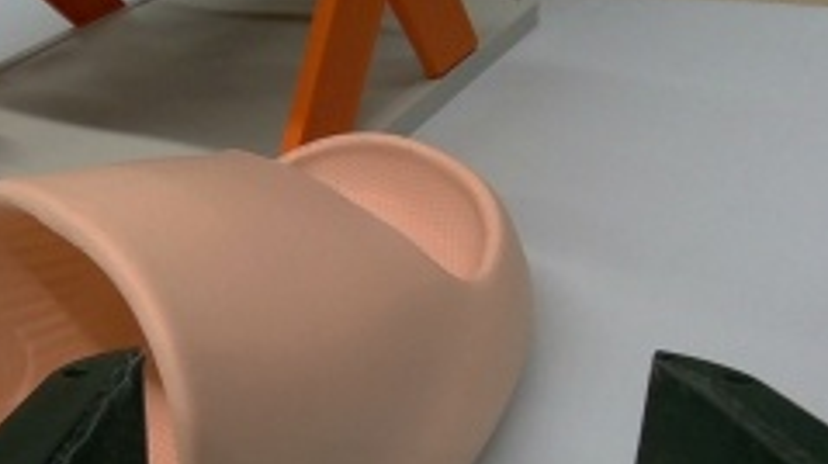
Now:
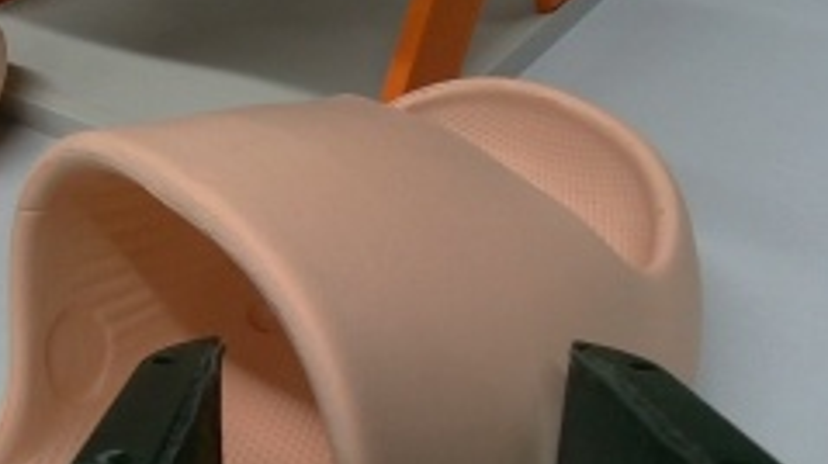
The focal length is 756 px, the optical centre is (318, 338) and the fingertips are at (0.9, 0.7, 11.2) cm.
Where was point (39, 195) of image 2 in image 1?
out of view
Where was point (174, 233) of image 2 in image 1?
[79, 264]
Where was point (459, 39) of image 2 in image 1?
[347, 102]
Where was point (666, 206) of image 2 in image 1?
[493, 230]
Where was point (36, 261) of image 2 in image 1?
out of view
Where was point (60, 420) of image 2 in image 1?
out of view
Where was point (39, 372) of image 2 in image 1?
out of view
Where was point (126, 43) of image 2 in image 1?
[67, 117]
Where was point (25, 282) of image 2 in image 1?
out of view
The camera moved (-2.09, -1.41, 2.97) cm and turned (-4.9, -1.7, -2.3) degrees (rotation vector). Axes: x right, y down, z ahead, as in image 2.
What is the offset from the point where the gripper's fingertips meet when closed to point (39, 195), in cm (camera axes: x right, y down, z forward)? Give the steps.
Same point in image 1: out of view, so can't triangulate
Depth: about 12.0 cm
Right of the camera = (x - centre x) * depth / focal length = (39 - 318) * 12.0 / 756 = -4.4 cm
Down from the camera = (y - centre y) * depth / focal length = (195 - 338) * 12.0 / 756 = -2.3 cm
From the fingertips = (right, down, depth) - fingertips = (-4.4, -2.3, 12.0) - (0.9, 0.7, 11.2) = (-5.3, -3.0, 0.8) cm
Between the fingers? no
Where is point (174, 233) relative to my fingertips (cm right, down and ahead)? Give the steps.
Same point in image 1: (79, 264)
Lens distortion: small
Corrected for the turn = (79, 264) rotated by (4.9, 1.7, 2.3) degrees = (105, 190)
Parallax in x = 105 - 174 = -69 px
Pixels from centre = 105 - 318 = -213 px
Depth = (focal length * move right - pixels from centre * move ahead) / parallax = (756 * (-2.09) - (-213) * 2.97) / (-69) = (-1580.04 - (-632.61)) / (-69) = -947.43 / (-69) = 13.7 cm
Right of the camera = (x - centre x) * depth / focal length = (174 - 318) * 13.7 / 756 = -2.6 cm
Down from the camera = (y - centre y) * depth / focal length = (233 - 338) * 13.7 / 756 = -1.9 cm
From the fingertips = (right, down, depth) - fingertips = (-2.6, -1.9, 13.7) - (0.9, 0.7, 11.2) = (-3.5, -2.6, 2.5) cm
Between the fingers? no
